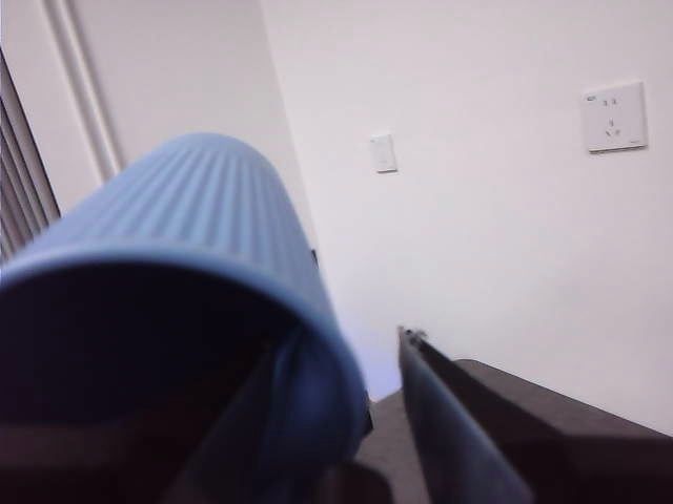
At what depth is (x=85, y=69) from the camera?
116.3cm

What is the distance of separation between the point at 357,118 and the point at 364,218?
0.864 ft

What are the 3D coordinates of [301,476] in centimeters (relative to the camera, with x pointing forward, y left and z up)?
(11.1, 1.0, -5.3)

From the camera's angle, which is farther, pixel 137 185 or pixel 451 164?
pixel 451 164

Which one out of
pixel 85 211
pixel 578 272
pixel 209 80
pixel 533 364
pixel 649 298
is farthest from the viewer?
pixel 209 80

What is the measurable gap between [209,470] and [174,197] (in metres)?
0.057

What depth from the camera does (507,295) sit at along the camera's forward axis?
0.950 metres

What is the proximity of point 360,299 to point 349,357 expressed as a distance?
134.1 centimetres

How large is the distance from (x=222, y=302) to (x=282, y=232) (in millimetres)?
55

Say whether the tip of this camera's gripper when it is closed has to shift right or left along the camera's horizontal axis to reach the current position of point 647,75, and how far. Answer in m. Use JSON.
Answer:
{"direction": "right", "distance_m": 0.406}

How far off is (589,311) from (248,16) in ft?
3.520

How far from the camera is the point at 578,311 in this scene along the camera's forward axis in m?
0.830

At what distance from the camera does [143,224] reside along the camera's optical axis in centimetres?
8.8

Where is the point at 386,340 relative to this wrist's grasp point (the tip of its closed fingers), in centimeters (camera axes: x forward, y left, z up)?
(123.6, -12.1, -23.6)

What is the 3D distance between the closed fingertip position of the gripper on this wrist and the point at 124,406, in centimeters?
6.5

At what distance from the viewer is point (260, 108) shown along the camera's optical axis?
1326 millimetres

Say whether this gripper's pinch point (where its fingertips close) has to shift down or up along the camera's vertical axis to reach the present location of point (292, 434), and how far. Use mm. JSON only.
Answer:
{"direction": "down", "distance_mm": 18}

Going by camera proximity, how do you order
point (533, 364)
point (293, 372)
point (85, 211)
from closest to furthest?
point (85, 211)
point (293, 372)
point (533, 364)

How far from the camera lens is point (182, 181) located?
0.113 meters

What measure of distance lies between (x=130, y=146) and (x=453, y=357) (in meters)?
0.984

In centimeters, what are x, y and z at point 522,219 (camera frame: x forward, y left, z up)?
(86.8, -32.4, 5.6)

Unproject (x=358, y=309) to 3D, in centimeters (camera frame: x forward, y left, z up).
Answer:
(145.9, -4.1, -18.2)

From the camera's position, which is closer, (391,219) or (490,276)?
(490,276)

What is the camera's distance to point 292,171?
1394mm

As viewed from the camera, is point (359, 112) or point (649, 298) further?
point (359, 112)

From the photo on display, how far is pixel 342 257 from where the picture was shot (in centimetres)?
143.7

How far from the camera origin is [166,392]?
0.147 meters
